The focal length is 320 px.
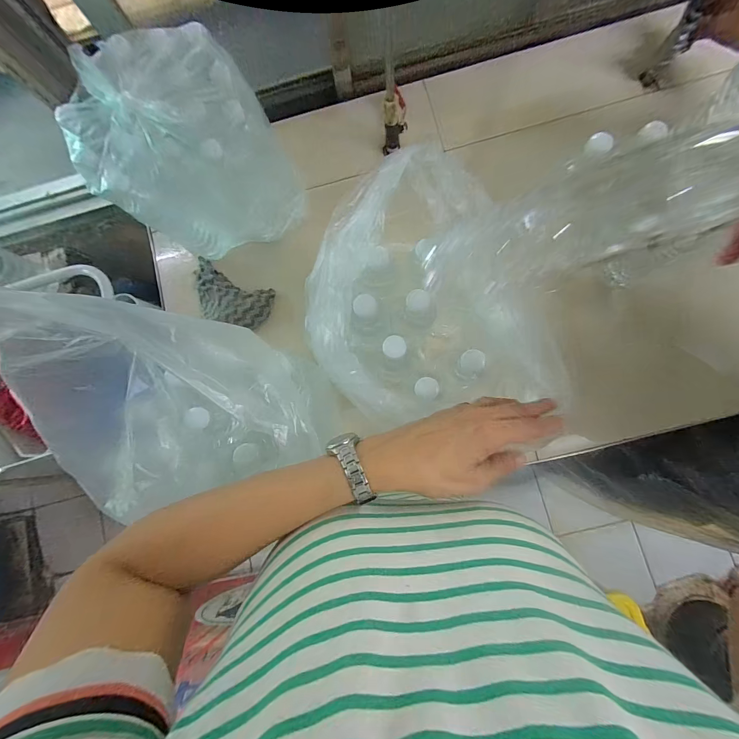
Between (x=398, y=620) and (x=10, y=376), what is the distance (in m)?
0.361

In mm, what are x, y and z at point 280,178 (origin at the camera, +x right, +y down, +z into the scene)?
(-150, -322, 541)

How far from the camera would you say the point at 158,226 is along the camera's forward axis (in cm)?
49.8

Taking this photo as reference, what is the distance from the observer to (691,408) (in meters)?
0.597

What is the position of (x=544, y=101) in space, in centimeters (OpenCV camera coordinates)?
(41.6, -63.5, 75.9)

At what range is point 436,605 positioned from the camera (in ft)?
0.607

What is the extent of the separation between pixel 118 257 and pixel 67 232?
4.18 inches

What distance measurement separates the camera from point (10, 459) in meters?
0.711

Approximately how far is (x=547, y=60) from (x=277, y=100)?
59.9cm

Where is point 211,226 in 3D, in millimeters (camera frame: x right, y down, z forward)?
(-266, -242, 541)

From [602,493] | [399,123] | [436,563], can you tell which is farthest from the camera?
[602,493]

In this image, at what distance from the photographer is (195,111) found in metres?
0.421

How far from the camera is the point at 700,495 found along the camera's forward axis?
0.577m

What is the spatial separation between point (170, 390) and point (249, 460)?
0.119m

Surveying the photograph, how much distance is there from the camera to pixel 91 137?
44.9 centimetres

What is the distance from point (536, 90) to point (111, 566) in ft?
3.632

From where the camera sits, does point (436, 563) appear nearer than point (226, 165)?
Yes

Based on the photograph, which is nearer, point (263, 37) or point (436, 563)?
point (436, 563)

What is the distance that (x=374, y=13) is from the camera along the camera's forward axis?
56.1 centimetres

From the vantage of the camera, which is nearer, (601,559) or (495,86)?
(495,86)

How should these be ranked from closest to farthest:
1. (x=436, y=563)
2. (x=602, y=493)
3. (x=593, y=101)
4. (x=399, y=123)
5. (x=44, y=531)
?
(x=436, y=563) < (x=399, y=123) < (x=593, y=101) < (x=602, y=493) < (x=44, y=531)

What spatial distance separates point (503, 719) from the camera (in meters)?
0.140

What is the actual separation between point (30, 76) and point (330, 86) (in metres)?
0.474
